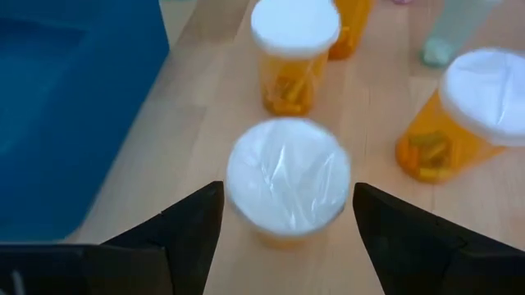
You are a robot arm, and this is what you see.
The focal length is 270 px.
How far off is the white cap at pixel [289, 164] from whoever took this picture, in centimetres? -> The white cap at pixel [289, 164] sits about 10.0 centimetres away.
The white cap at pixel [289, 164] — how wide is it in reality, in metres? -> Best guess: 0.045 metres.
